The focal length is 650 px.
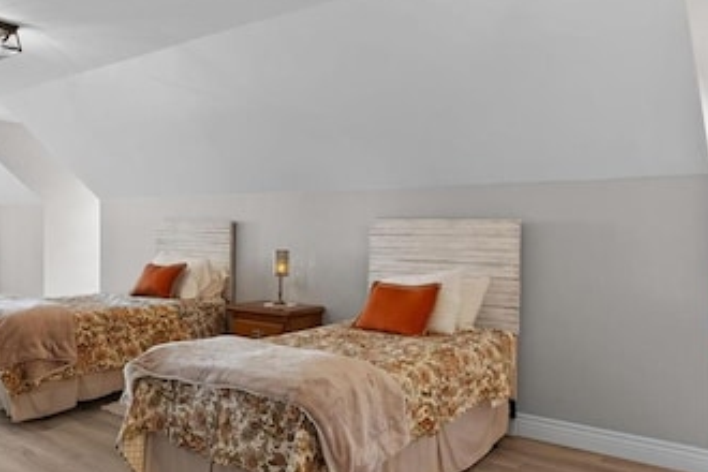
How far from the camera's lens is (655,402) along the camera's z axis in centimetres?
374

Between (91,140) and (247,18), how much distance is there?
2.84 meters

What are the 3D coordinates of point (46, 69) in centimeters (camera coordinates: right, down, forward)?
(-238, -129, 485)

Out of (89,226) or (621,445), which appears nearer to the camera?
(621,445)

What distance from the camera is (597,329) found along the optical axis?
392cm

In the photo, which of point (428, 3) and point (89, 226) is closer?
point (428, 3)

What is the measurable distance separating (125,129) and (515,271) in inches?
138

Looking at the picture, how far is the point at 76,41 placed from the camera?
418cm

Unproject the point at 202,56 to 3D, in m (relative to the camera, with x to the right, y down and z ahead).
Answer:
(-1.04, -1.22, 4.33)

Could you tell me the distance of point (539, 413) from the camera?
4110 mm

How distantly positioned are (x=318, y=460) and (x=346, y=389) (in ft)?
0.95

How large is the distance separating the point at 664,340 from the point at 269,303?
9.13 feet

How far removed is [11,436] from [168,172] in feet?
8.97

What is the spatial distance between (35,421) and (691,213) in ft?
13.7

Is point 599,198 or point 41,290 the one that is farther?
point 41,290

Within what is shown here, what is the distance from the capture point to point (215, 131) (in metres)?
5.13

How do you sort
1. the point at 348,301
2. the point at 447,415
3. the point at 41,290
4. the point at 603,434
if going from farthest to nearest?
the point at 41,290
the point at 348,301
the point at 603,434
the point at 447,415

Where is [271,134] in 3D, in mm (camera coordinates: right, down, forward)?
(-634, -776, 4873)

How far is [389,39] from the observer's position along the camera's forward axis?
12.0 feet

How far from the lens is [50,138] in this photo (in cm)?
617

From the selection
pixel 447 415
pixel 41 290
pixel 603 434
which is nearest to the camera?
pixel 447 415

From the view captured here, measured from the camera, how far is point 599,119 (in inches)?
143

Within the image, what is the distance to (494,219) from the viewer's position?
4270 millimetres
